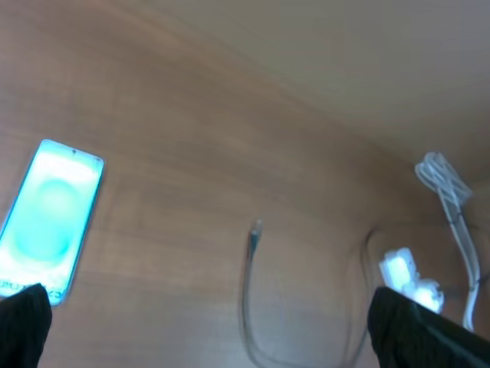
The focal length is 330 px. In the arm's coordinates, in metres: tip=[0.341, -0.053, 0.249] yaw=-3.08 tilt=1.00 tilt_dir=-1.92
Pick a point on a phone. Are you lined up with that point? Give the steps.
Phone: at (38, 243)
Spot straight below the gripper: (62, 323)
Gap right in the image ≈ -0.034 m
Gap up in the image ≈ 0.067 m
Image right, in the arm's axes = (cos(yaw), sin(yaw)) = (cos(-3.08), sin(-3.08)) = (-0.998, -0.062)
Image up, in the arm's axes = (-sin(yaw), cos(yaw)) = (0.062, -0.998)
Move = gap right * image right + gap up * image up = -0.034 * (-0.998, -0.062) + 0.067 * (0.062, -0.998) = (0.038, -0.065) m
New position = tip + move = (0.341, -0.053) + (0.038, -0.065) = (0.379, -0.118) m
Distance to move = sqrt(0.038^2 + (-0.065)^2) = 0.075 m
Lined up (within 0.02 m)? 0.075 >= 0.02, so no
